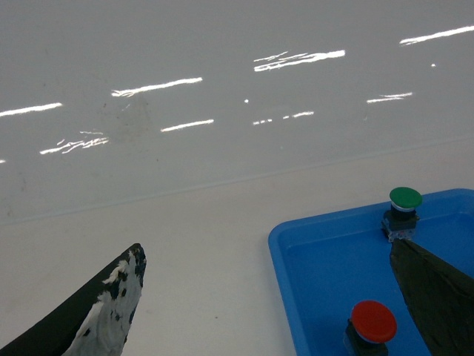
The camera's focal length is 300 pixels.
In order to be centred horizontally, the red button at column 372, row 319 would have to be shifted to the left.
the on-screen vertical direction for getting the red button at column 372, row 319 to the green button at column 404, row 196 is up
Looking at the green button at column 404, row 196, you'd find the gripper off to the left in this shot.
